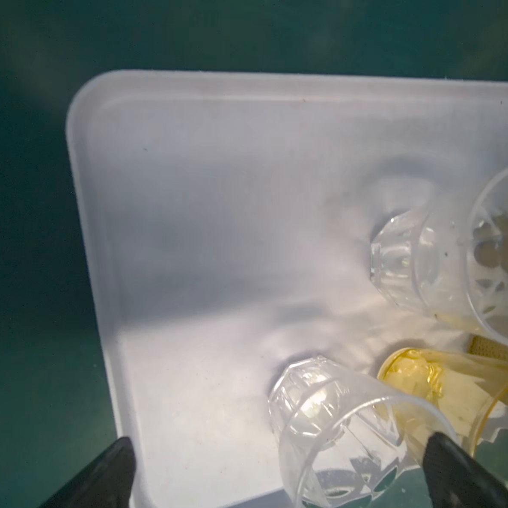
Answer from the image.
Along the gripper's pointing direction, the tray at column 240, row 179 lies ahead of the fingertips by 5.3 inches.
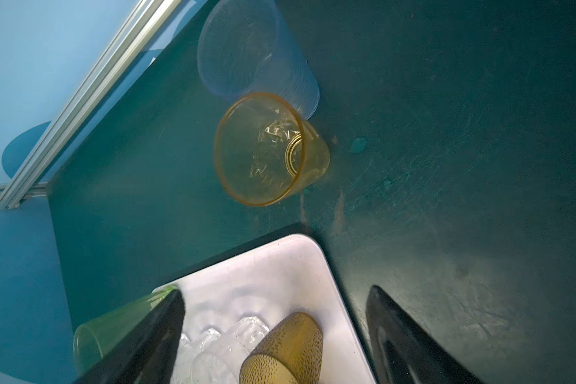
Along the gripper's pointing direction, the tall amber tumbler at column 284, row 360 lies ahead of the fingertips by 2.0 inches.
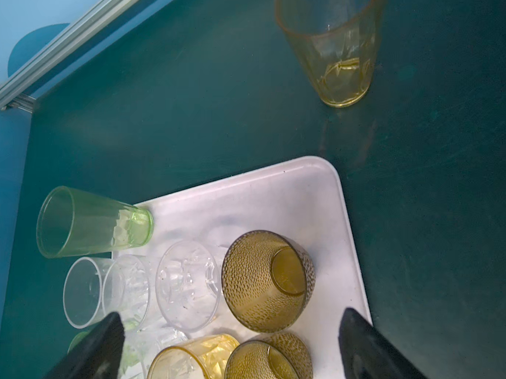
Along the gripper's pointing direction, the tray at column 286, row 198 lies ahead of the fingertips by 8.4 inches.
